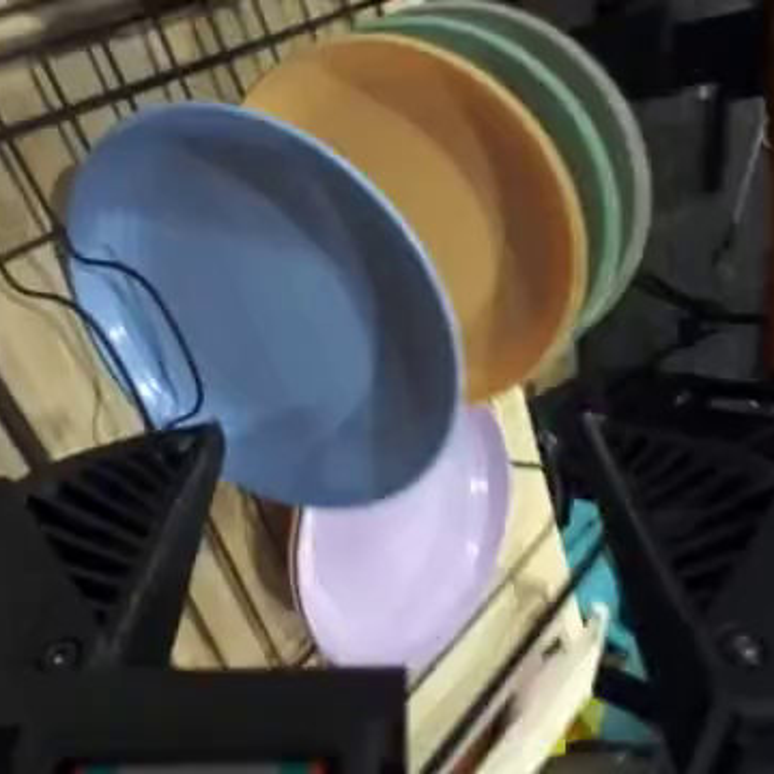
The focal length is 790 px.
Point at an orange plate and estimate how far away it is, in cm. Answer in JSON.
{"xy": [411, 110], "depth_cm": 32.7}
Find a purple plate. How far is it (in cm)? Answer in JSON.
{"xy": [396, 555], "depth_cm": 47.0}
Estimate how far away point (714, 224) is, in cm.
263.1
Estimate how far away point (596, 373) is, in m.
2.23
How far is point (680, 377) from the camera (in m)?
2.56
